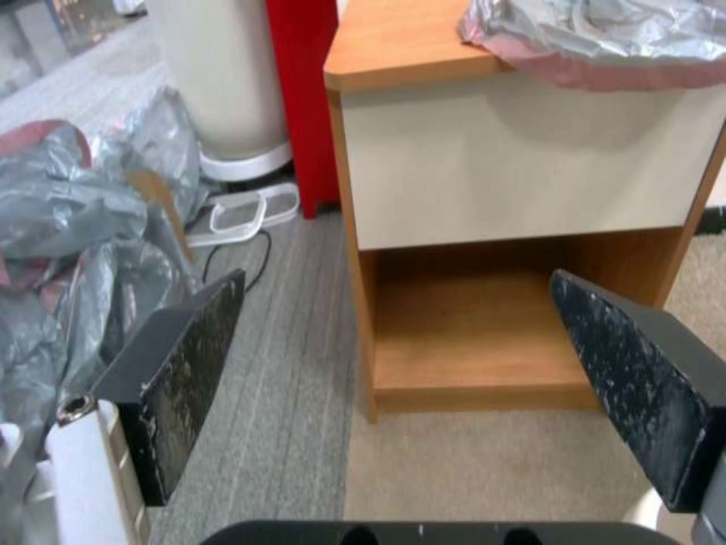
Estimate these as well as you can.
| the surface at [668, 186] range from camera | 37.6 cm |
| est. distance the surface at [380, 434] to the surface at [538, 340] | 28.0 cm |
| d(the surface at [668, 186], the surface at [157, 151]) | 103.6 cm |
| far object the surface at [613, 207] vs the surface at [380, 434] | the surface at [380, 434] |
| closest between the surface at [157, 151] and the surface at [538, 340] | the surface at [538, 340] |
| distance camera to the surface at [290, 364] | 70.8 cm |
